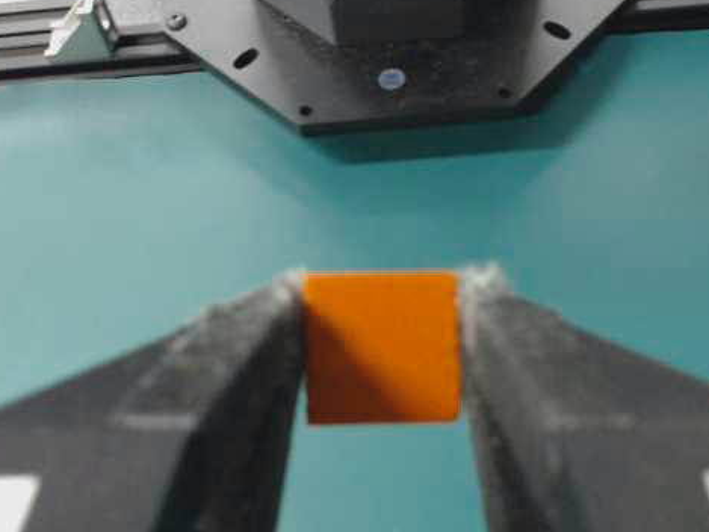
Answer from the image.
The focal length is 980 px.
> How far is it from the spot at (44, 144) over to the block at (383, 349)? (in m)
Around 0.32 metres
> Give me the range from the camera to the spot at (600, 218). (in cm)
Around 38 centimetres
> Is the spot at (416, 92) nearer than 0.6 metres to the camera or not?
Yep
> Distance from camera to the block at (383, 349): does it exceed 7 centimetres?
Yep
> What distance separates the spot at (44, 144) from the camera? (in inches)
Around 17 inches
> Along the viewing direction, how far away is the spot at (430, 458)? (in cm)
Around 33 centimetres
